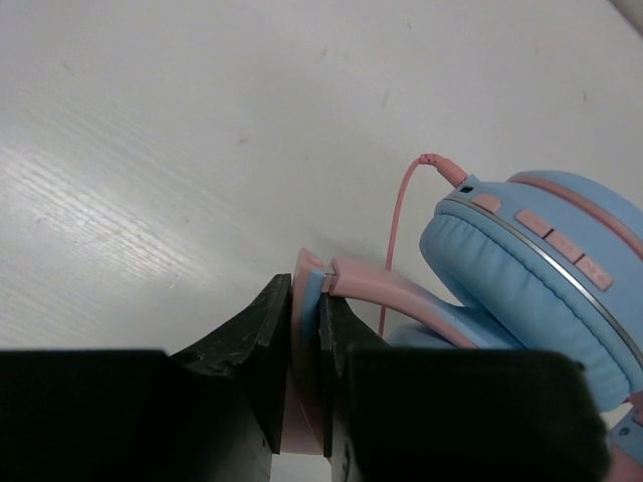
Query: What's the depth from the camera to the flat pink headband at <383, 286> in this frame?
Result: The depth is 121 mm.
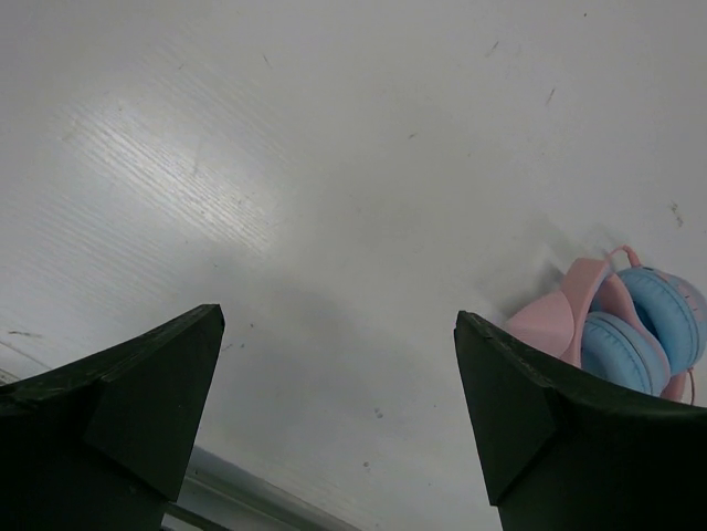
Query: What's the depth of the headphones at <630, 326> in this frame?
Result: The depth is 317 mm.
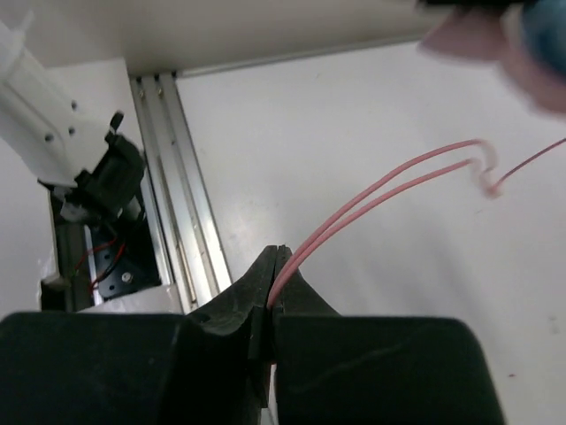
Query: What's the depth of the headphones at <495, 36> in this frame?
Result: The depth is 208 mm.
